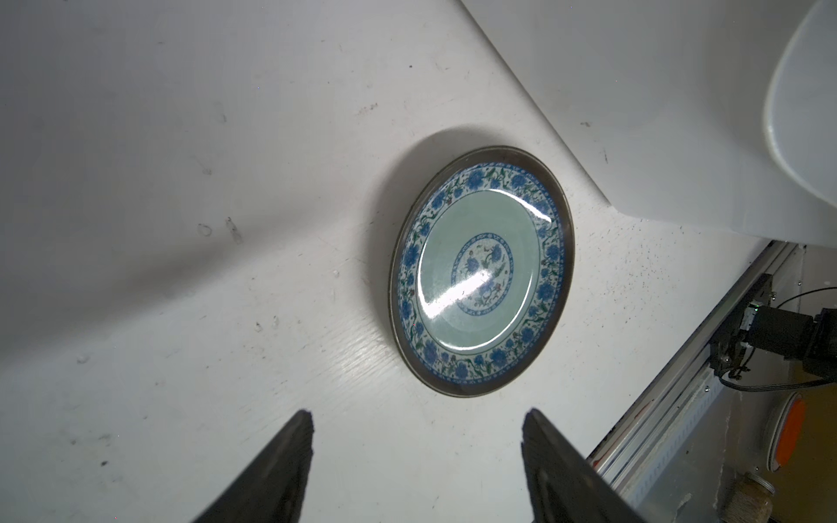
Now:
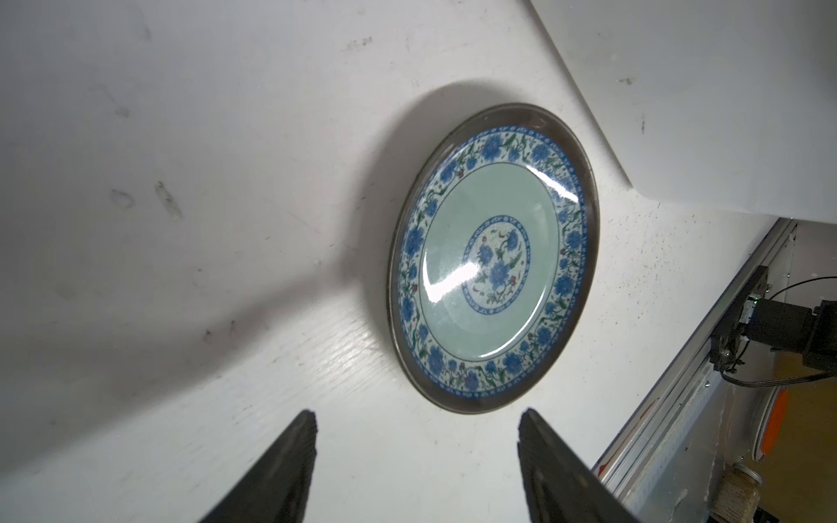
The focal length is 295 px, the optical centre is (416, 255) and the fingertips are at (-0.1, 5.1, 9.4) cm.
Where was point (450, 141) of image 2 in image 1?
[439, 178]
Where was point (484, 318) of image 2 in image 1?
[472, 318]
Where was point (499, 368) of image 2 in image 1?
[486, 361]
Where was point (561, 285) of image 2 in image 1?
[543, 291]
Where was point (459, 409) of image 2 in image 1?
[452, 393]
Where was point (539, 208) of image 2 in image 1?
[519, 226]
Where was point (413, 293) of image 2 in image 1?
[410, 297]
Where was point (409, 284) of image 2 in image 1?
[408, 289]
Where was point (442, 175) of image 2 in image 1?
[433, 203]
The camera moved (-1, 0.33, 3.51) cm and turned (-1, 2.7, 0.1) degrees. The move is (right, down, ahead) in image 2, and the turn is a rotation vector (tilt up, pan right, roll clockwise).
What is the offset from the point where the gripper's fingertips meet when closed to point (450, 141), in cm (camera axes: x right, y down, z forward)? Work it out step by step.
Match in image 1: (439, 178)
Lens distortion: small
With the camera's turn undone = (439, 178) rotated by (1, -2.7, -0.1) degrees = (425, 173)
Disparity in y = 173 - 141 = 32 px
Pixels from centre = 173 - 255 = -82 px
Depth = (focal length * move down - pixels from centre * move ahead) / disparity = (295 * 0.33 - (-82) * 3.51) / 32 = (97.35 - (-287.82)) / 32 = 385.17 / 32 = 12.0 cm
Right of the camera: about 1.4 cm
Down from the camera: about -4.3 cm
Offset = (right, down, depth) - fingertips = (1.4, -4.3, 12.0) - (-0.1, 5.1, 9.4) = (1.5, -9.4, 2.6) cm
If I closed now, would that point be between the fingertips? no
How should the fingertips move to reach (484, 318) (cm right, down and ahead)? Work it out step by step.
Match in image 1: (472, 318)
Lens distortion: small
With the camera's turn undone = (472, 318) rotated by (1, -2.7, -0.1) degrees = (458, 312)
Disparity in x = 458 - 484 = -26 px
Pixels from centre = 458 - 416 = 42 px
Depth = (focal length * move right - pixels from centre * move ahead) / disparity = (295 * (-1) - 42 * 3.51) / (-26) = (-295 - 147.42) / (-26) = -442.42 / (-26) = 17.0 cm
Right of the camera: about 3.9 cm
Down from the camera: about 3.4 cm
Offset = (right, down, depth) - fingertips = (3.9, 3.4, 17.0) - (-0.1, 5.1, 9.4) = (4.0, -1.7, 7.6) cm
If I closed now, would that point be between the fingertips? no
